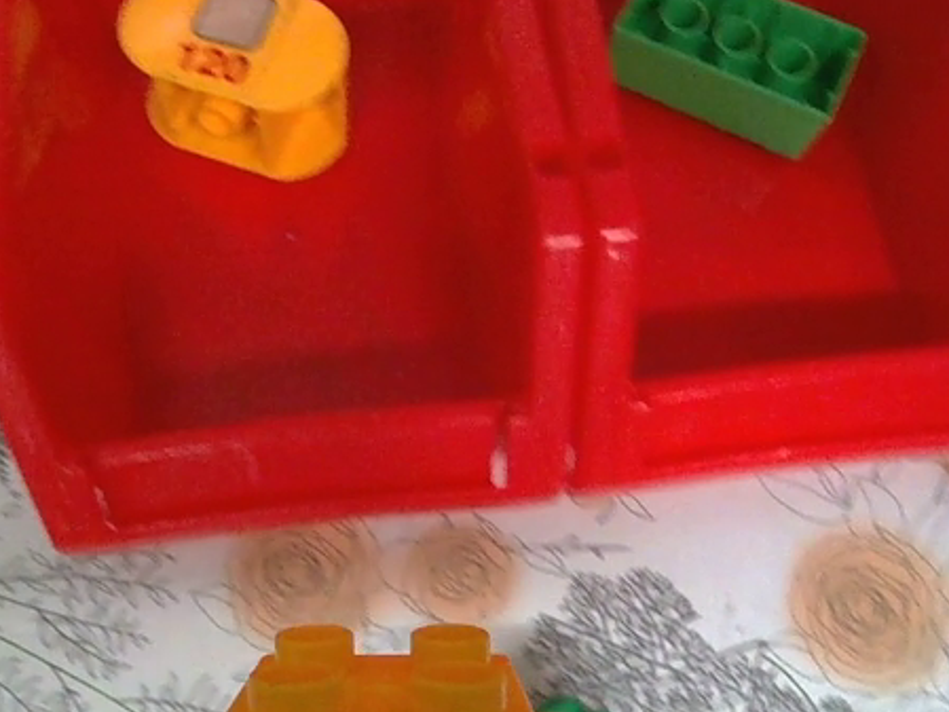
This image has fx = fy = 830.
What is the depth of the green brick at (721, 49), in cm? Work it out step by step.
True span: about 6.5 cm
Edge pixels: (623, 8), (841, 100)
Span in the image = sqrt((841 - 623)^2 + (100 - 8)^2) = 237 px
Distance from the camera = focal length * true span / span in the image = 830 * 6.5 / 237 = 22.8 cm
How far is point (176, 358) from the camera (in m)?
0.230
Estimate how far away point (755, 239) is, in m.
0.236
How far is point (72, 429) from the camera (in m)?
0.183
